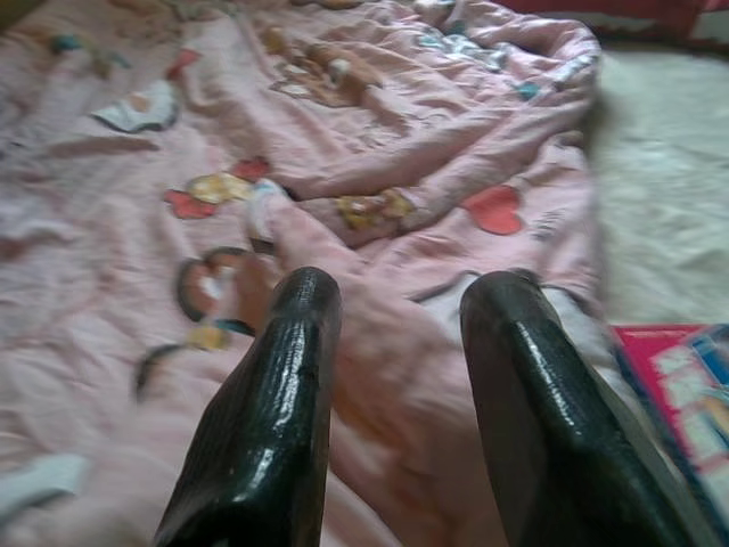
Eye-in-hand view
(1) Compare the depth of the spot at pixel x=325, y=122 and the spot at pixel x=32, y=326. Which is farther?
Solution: the spot at pixel x=325, y=122
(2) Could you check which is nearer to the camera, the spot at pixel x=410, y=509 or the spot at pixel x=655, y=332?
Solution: the spot at pixel x=410, y=509
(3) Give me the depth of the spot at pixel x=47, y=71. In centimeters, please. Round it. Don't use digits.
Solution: sixty-one centimetres
